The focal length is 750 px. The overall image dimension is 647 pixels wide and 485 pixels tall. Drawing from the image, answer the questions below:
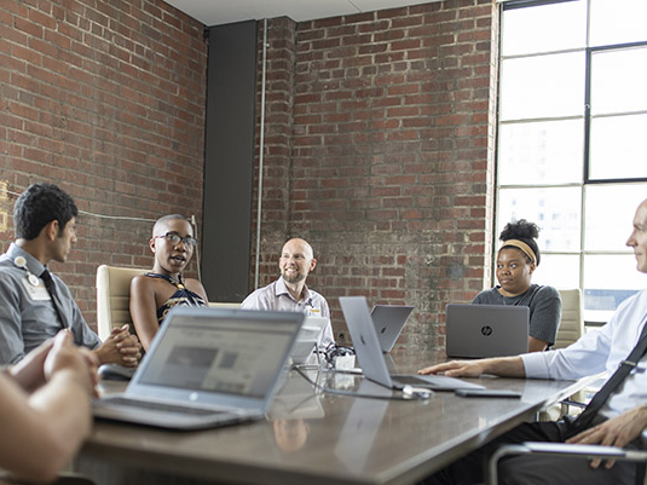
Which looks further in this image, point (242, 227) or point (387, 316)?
point (242, 227)

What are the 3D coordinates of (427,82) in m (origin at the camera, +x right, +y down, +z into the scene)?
(0.77, -1.18, 5.48)

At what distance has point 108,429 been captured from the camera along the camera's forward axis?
1.37m

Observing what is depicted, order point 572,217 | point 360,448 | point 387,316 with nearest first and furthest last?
point 360,448
point 387,316
point 572,217

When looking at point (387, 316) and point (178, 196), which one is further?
point (178, 196)

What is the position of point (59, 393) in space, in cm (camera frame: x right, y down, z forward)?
(-42, 24, 120)

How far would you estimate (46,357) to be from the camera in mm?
1598

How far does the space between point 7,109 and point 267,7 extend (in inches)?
86.2

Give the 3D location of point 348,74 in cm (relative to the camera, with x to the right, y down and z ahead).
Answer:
(20, -130, 577)

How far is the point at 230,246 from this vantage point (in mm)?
5830

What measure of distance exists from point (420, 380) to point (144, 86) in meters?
3.71

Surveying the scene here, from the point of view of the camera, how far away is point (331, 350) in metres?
2.98

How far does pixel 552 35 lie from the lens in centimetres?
533

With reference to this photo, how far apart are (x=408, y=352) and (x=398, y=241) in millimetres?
1740

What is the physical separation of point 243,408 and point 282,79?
4630mm

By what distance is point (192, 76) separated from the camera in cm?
588

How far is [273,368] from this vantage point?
151cm

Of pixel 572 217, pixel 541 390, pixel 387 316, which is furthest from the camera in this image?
pixel 572 217

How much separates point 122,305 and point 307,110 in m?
2.86

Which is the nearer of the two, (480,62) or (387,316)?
(387,316)

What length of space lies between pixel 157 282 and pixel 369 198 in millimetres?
2444

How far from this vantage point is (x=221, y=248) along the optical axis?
5.85 m

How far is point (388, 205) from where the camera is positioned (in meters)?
5.57
